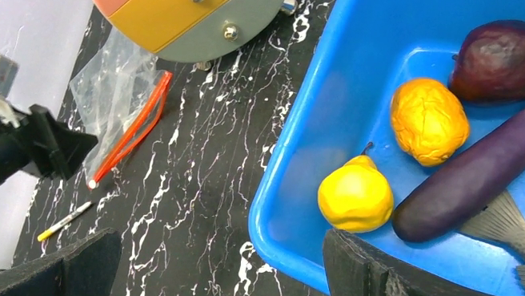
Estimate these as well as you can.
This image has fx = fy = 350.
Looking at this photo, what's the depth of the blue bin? Somewhere near 36.8 cm.
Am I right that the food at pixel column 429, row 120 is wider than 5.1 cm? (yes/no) yes
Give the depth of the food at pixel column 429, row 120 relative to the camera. It's about 30.9 cm away.
